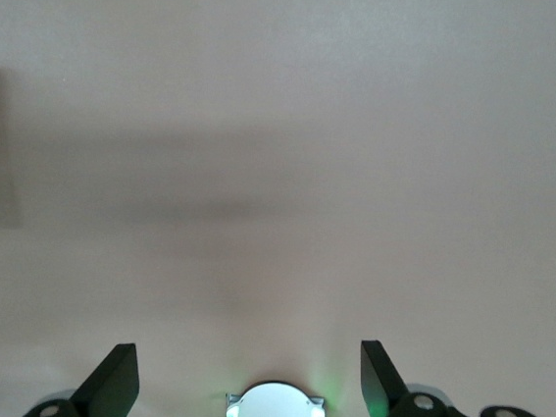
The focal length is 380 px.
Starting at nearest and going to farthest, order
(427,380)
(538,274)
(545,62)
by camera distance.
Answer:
(545,62) → (538,274) → (427,380)

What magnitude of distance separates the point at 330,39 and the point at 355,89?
0.075 m

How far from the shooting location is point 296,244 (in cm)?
61.5

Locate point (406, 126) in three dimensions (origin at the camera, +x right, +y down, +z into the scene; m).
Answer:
(0.184, -0.118, 0.546)

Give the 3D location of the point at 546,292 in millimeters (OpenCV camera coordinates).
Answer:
(442, 139, 620)

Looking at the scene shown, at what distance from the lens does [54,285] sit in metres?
0.665

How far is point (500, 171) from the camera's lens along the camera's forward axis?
0.560 meters

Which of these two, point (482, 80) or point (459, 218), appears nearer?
point (482, 80)

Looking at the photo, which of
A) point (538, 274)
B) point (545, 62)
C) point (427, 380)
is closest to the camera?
point (545, 62)

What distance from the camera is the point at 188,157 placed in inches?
22.72

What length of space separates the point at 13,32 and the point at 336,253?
57.6 cm

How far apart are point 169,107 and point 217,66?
0.093 meters

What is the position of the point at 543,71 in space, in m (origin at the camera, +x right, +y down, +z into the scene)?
(0.360, -0.186, 0.513)

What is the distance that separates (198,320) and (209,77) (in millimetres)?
412

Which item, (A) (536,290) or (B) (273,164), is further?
(A) (536,290)

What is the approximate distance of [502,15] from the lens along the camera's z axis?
0.494 m

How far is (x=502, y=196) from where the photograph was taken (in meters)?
0.572

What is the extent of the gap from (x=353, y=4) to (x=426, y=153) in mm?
229

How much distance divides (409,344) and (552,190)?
0.337 meters

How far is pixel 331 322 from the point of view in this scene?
661 millimetres

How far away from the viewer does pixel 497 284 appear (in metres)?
0.620

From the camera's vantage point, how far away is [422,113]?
0.539m

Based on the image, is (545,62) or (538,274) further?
(538,274)
